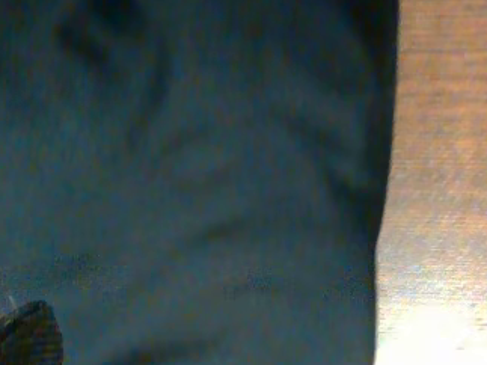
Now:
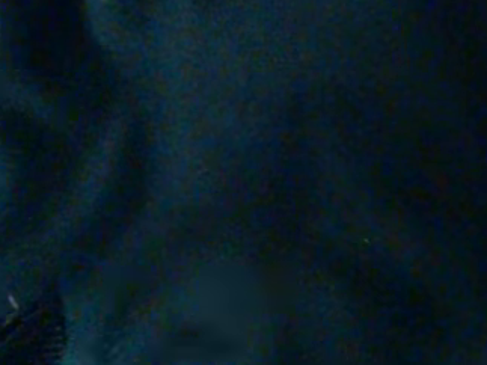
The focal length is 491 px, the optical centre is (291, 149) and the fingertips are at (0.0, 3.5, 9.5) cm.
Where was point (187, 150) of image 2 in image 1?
[193, 66]
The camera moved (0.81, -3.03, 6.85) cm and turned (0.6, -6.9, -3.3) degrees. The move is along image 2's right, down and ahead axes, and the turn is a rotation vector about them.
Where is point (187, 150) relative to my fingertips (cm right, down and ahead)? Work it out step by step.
In image 1: (193, 66)
Lens distortion: small
With the camera's turn undone = (193, 66) rotated by (-0.6, 6.9, 3.3) degrees = (258, 69)
Shift in y = 69 - 150 = -81 px
Pixels from centre = 69 - 149 = -80 px
Depth = (focal length * move down - pixels from centre * move ahead) / shift = (491 * (-3.03) - (-80) * 6.85) / (-81) = (-1487.73 - (-548)) / (-81) = -939.73 / (-81) = 11.6 cm
Right of the camera = (x - centre x) * depth / focal length = (187 - 291) * 11.6 / 491 = -2.5 cm
Down from the camera = (y - centre y) * depth / focal length = (150 - 149) * 11.6 / 491 = 0.0 cm
Offset = (right, down, depth) - fingertips = (-2.5, 0.0, 11.6) - (0.0, 3.5, 9.5) = (-2.5, -3.5, 2.1) cm
Between the fingers? no
